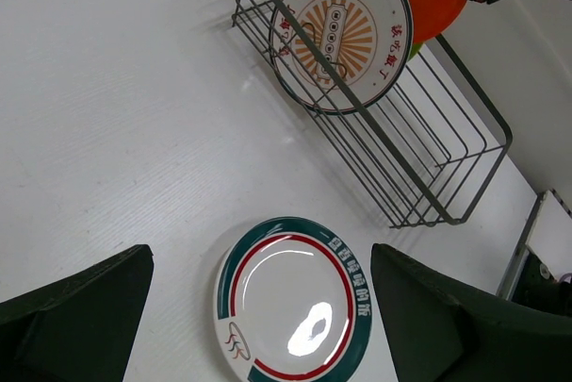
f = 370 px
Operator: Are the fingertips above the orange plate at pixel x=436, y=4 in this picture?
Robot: no
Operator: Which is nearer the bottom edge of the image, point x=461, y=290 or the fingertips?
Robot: point x=461, y=290
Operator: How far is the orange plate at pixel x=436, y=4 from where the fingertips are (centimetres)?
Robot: 44.7 cm
